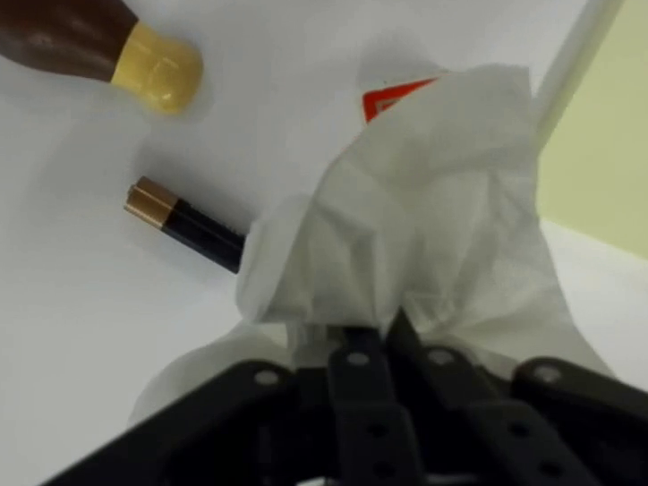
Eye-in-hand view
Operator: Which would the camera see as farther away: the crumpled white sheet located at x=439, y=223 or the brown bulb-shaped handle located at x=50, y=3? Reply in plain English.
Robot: Of the crumpled white sheet located at x=439, y=223 and the brown bulb-shaped handle located at x=50, y=3, the more distant from the viewpoint is the brown bulb-shaped handle.
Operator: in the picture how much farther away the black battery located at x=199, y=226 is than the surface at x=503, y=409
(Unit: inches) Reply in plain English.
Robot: How much farther the black battery located at x=199, y=226 is than the surface at x=503, y=409 from the camera: 4.8 inches.
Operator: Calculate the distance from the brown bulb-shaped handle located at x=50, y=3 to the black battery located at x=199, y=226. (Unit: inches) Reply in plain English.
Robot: Taking depth into account, the brown bulb-shaped handle located at x=50, y=3 and the black battery located at x=199, y=226 are 3.4 inches apart.
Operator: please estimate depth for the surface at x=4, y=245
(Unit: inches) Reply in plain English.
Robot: Seen from the camera, the surface at x=4, y=245 lies at a depth of 9.5 inches.
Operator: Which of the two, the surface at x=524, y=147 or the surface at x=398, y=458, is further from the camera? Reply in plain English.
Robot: From the camera's viewpoint, the farther of the surface at x=524, y=147 and the surface at x=398, y=458 is the surface at x=524, y=147.
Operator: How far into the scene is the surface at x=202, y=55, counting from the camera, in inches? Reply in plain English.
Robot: The surface at x=202, y=55 sits 8.7 inches from the camera.
